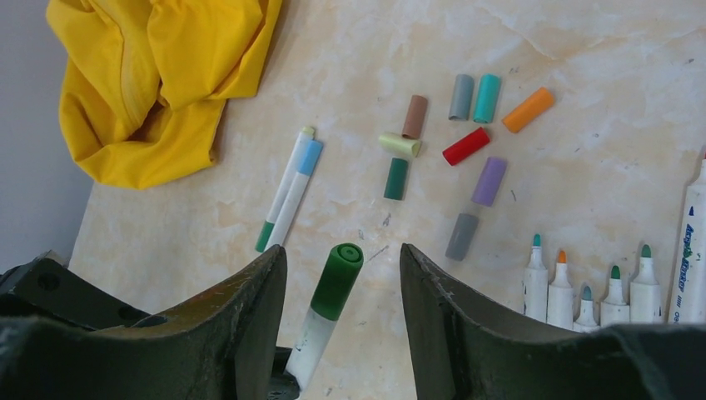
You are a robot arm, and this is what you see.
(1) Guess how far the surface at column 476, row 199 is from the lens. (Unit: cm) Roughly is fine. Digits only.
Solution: 23
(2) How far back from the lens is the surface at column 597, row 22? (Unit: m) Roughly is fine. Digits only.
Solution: 0.21
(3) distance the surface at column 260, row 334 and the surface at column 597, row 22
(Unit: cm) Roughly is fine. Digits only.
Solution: 25
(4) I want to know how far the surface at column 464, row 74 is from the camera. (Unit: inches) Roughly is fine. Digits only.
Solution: 10
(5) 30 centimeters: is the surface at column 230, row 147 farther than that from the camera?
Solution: yep
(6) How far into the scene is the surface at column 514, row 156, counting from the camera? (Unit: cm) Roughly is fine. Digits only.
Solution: 23
